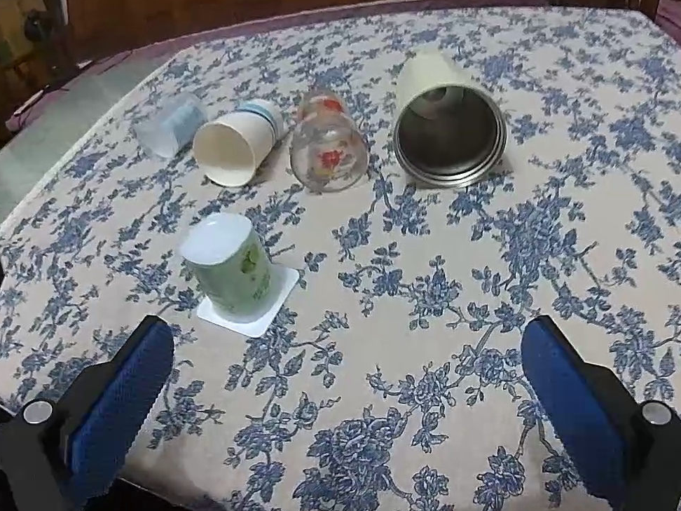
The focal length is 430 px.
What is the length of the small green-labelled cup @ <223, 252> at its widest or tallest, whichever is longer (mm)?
around 77 mm
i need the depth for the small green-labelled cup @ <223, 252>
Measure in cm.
around 25.7 cm
